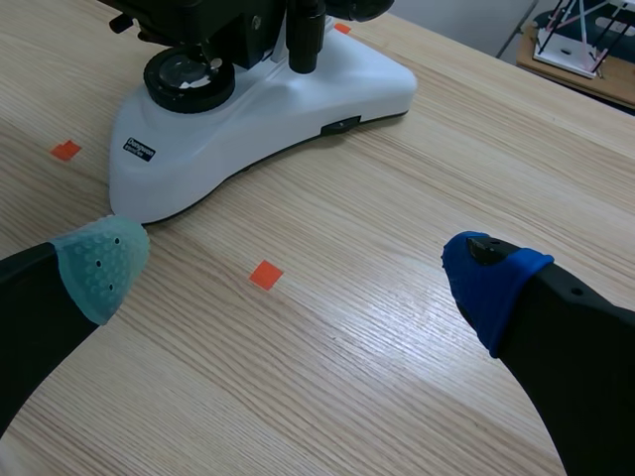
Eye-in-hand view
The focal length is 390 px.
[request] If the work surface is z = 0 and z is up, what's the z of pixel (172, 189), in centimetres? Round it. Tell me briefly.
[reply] Its height is 4 centimetres.
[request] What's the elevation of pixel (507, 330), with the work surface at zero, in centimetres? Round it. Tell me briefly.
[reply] Its height is 19 centimetres.
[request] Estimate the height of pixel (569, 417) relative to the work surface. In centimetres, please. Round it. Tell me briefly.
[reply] It's 21 centimetres up.
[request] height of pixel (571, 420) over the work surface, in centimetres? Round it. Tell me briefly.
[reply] It's 21 centimetres up.
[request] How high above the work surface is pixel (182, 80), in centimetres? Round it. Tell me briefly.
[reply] Its height is 9 centimetres.
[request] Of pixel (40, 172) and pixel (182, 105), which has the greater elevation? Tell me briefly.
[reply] It's pixel (182, 105).
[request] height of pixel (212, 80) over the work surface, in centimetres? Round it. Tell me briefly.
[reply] Its height is 9 centimetres.
